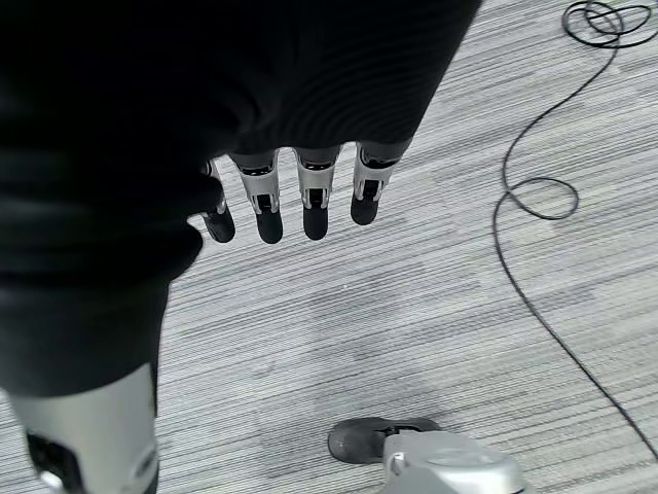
* **spatial distance the spot at pixel (643, 51) to the spot at pixel (403, 347) (inches):** 30.4
* **line length the spot at pixel (501, 172) to the spot at pixel (546, 20) (inches):** 14.9
* **camera-to-spot at pixel (501, 172) distance (inches):** 24.9
* **viewer distance to the spot at pixel (546, 20) (inches):** 27.4
* **the spot at pixel (569, 308) depth estimate (inches):** 21.3
* **the spot at pixel (529, 164) depth estimate (inches):** 24.6
